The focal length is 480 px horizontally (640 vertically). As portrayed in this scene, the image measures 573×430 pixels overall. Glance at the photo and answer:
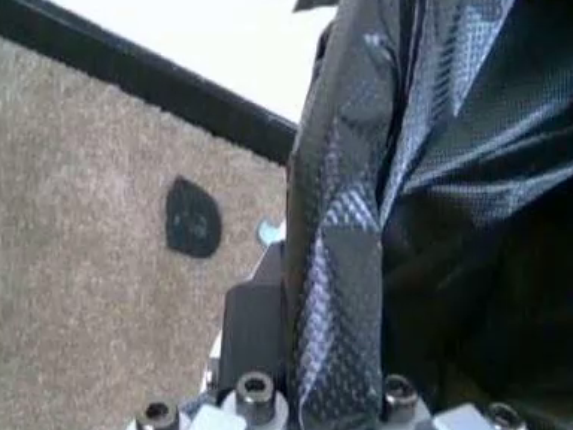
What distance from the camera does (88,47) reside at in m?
0.442

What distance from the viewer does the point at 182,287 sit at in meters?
0.461

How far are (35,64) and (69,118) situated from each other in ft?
0.156

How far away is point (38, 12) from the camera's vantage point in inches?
16.39

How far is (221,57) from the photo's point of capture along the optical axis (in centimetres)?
46.1

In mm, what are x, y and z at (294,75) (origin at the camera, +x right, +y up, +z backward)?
(7, 99, -477)

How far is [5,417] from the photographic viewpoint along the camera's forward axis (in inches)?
13.74

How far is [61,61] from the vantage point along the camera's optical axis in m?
0.453

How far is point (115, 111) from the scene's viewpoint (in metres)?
0.474

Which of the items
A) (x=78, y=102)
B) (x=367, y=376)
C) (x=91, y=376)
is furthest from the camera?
(x=78, y=102)

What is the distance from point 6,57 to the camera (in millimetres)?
430

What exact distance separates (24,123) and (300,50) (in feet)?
0.831

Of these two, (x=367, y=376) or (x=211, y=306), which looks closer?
(x=367, y=376)

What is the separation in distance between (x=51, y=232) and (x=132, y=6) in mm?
162

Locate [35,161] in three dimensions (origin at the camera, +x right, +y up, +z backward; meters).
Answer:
(-0.224, 0.035, -0.419)

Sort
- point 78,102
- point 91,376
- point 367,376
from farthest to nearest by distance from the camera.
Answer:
point 78,102, point 91,376, point 367,376

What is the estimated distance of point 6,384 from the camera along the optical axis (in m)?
0.357

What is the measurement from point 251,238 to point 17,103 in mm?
243

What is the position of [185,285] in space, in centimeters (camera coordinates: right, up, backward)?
(-9.8, -5.2, -46.2)

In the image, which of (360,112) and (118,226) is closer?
(360,112)

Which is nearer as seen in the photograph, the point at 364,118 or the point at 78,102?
the point at 364,118

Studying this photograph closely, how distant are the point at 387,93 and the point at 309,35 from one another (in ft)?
1.155

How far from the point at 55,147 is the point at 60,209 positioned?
4.6 centimetres
